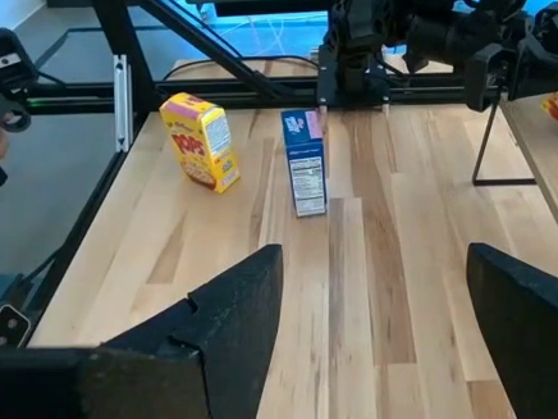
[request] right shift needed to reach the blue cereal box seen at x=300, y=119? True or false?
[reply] false
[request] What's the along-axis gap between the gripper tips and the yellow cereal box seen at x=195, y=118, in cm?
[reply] 40.3 cm along the approach axis.
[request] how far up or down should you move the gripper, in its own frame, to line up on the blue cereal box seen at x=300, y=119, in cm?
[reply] Shift 4.2 cm down.
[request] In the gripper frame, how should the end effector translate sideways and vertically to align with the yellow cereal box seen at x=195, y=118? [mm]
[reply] Shift 187 mm left and 41 mm down.
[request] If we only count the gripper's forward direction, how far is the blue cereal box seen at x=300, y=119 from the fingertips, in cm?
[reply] 39.8 cm or so.
